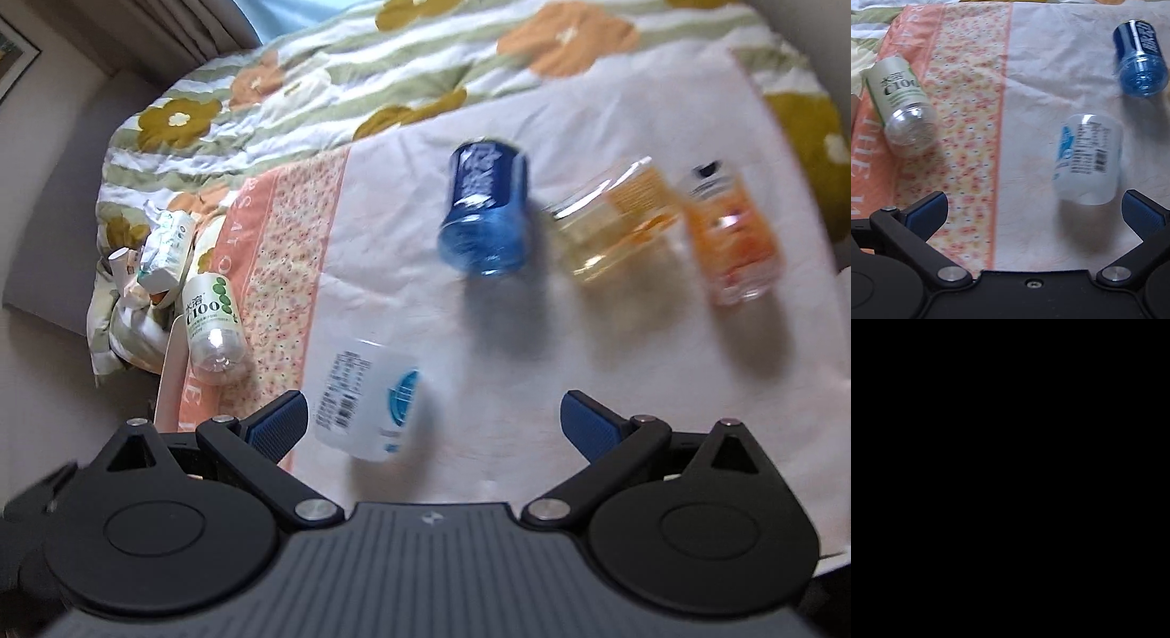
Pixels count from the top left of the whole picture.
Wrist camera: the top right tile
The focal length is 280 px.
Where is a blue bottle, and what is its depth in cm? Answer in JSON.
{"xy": [1141, 57], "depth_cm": 29.7}
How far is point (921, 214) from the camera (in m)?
0.11
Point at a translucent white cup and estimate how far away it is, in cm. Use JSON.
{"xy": [1088, 158], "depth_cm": 23.6}
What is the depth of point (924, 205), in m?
0.12
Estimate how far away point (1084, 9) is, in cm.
41.9
